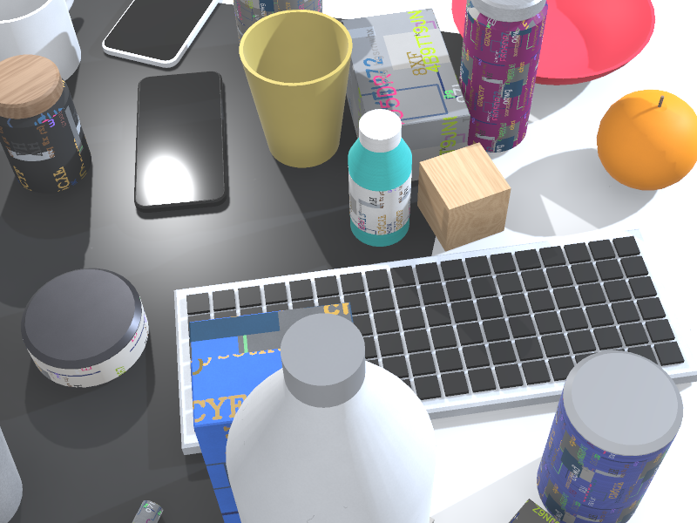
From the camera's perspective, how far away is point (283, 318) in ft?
1.722

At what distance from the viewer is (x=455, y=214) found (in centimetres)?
72.8

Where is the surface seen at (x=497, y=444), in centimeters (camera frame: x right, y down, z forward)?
(10.1, 12.4, 66.3)

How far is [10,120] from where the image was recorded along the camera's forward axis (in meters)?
0.738

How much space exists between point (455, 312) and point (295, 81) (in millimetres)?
251

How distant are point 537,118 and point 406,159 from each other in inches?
7.46

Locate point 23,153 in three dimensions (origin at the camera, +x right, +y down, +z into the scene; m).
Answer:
(-0.252, -0.083, 0.762)

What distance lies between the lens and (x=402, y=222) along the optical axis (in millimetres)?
752

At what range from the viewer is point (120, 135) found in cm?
84.3

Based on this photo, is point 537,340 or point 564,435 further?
point 537,340

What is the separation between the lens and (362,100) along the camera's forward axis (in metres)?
0.766

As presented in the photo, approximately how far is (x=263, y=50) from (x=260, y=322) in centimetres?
33.1

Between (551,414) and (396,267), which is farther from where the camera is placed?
(396,267)

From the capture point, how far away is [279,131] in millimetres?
779

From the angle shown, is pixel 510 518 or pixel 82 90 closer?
pixel 510 518

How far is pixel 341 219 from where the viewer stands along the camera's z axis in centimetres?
78.2

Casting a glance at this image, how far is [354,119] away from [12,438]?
1.229 feet
